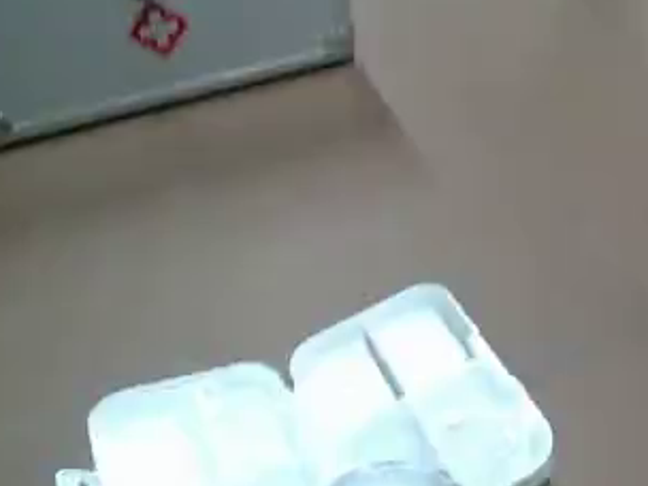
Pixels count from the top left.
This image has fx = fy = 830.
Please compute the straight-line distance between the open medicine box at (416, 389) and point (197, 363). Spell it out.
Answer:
One hundred nine millimetres.
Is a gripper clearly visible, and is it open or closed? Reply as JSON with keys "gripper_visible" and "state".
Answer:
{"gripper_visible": false, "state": "unknown"}
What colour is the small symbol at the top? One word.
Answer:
Red
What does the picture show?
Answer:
An open white plastic case with compartments sits in front of a plain brownish surface, with part of a grey panel bearing a red mark at the top left.
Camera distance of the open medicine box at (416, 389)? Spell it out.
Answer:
Three hundred nineteen millimetres.
